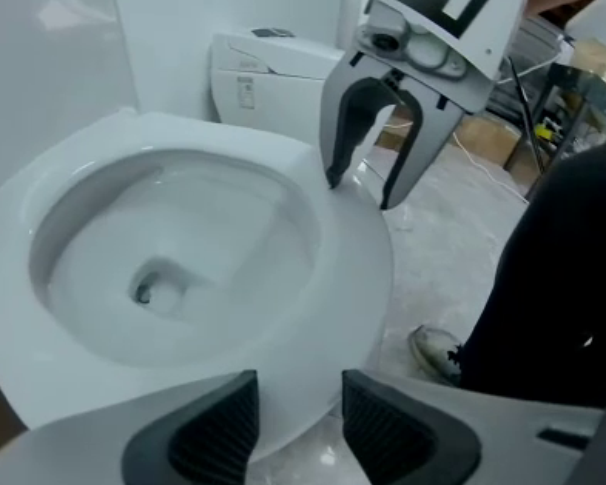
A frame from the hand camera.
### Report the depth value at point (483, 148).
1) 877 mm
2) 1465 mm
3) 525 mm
2)

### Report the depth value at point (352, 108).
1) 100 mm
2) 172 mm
2)

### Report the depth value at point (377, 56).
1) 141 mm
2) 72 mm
1)

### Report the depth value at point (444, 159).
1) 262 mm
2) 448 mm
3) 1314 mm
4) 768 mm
3)

